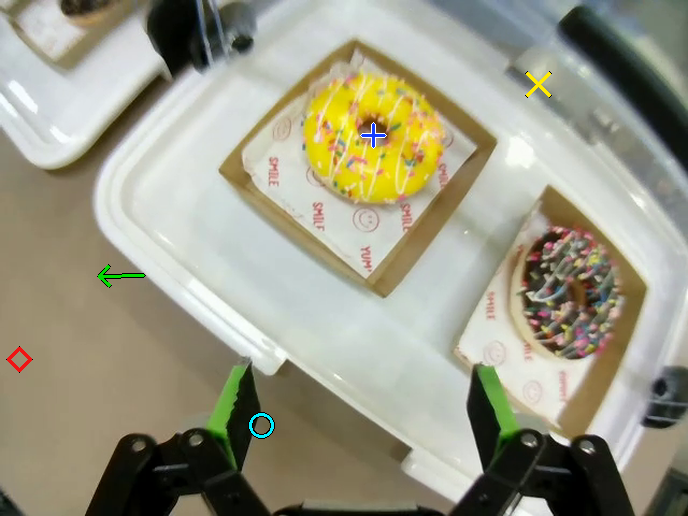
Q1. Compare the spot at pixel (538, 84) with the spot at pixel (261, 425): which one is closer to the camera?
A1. the spot at pixel (261, 425)

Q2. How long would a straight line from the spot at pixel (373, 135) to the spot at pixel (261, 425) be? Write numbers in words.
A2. twenty centimetres

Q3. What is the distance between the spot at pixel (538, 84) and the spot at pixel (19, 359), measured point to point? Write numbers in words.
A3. forty-seven centimetres

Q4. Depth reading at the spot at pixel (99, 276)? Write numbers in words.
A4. twenty-four centimetres

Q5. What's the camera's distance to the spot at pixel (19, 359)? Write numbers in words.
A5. twenty-two centimetres

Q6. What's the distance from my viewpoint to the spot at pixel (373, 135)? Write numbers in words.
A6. twenty-five centimetres

